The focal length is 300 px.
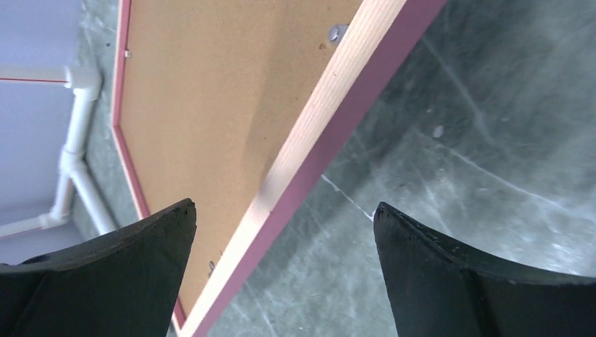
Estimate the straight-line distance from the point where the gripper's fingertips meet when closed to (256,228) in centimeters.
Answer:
1.9

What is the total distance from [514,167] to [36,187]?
83.9 cm

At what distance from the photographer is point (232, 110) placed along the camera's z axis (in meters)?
0.20

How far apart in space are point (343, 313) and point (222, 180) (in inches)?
6.57

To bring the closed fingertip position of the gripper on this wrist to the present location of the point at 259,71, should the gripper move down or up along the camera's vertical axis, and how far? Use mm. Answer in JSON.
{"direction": "up", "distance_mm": 73}

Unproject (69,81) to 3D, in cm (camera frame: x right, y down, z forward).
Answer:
(-33.8, -13.1, 44.4)

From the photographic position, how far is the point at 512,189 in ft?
0.61

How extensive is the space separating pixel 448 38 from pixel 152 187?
319 millimetres

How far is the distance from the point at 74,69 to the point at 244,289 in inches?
16.13

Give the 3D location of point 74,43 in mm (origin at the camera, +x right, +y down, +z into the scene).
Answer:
(-391, -222, 525)

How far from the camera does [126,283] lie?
0.287 feet

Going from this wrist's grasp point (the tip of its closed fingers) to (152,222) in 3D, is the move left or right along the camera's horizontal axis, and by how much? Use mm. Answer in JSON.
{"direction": "left", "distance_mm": 46}

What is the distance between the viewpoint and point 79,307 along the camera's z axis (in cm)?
6.9

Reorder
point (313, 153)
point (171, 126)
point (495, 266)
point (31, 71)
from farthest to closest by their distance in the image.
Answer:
point (31, 71)
point (171, 126)
point (313, 153)
point (495, 266)

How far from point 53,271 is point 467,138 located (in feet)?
0.70

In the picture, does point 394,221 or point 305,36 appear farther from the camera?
point 305,36

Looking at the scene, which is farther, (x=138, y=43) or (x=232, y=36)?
(x=138, y=43)

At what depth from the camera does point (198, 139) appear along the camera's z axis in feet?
0.79

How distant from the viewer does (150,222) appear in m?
0.11

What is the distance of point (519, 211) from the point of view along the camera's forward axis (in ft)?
0.61

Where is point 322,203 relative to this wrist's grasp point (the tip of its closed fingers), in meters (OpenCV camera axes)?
(0.028, 0.012, 0.121)

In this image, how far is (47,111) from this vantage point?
566 mm

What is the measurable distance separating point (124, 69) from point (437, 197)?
0.40 m

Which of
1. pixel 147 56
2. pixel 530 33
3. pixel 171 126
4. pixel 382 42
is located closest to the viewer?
pixel 382 42

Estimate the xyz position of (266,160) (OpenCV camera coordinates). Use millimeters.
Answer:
(-18, -6, 173)

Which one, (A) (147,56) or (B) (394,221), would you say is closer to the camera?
(B) (394,221)

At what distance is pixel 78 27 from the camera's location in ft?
1.67
